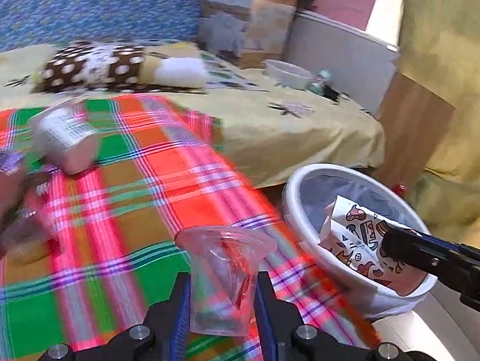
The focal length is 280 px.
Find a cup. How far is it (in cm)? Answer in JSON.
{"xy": [226, 255], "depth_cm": 11.6}
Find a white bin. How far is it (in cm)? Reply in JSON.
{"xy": [312, 187], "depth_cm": 40.7}
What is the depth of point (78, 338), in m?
0.14
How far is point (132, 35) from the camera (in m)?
1.16
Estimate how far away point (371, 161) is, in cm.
101.7
